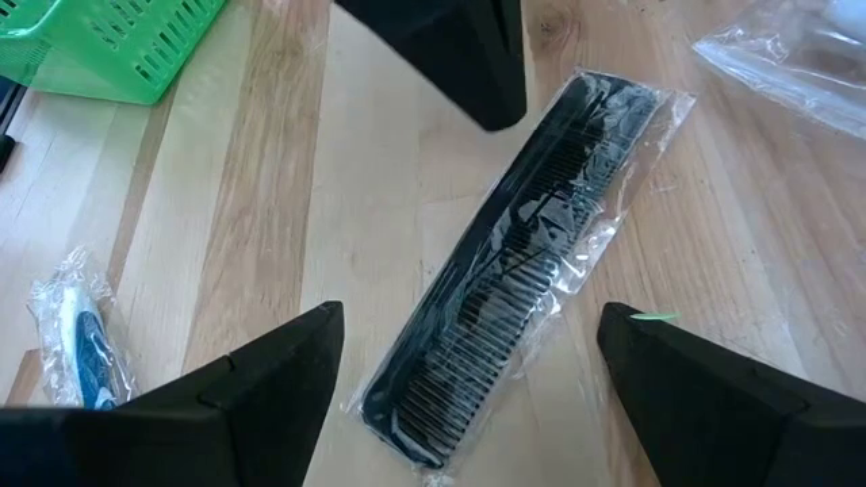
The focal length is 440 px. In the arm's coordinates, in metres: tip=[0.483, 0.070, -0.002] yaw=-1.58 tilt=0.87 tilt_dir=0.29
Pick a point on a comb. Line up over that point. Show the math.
Comb: pixel (521, 264)
Going straight down, the gripper lands at: (488, 334)
Gap right in the picture ≈ 0.011 m
Gap up in the picture ≈ 0.019 m
Picture right, in the arm's axes = (cos(yaw), sin(yaw)) = (cos(-1.58), sin(-1.58)) = (-0.009, -1.000)
Picture up, in the arm's axes = (-sin(yaw), cos(yaw)) = (1.000, -0.009)
Move = gap right × picture right + gap up × picture up = 0.011 × (-0.009, -1.000) + 0.019 × (1.000, -0.009) = (0.019, -0.011) m
Goal = tip + move = (0.483, 0.070) + (0.019, -0.011) = (0.502, 0.059) m
Distance to move = √(0.019² + (-0.011)²) = 0.022 m
Lined up already (within 0.02 m)? 0.022 ≥ 0.02, so no
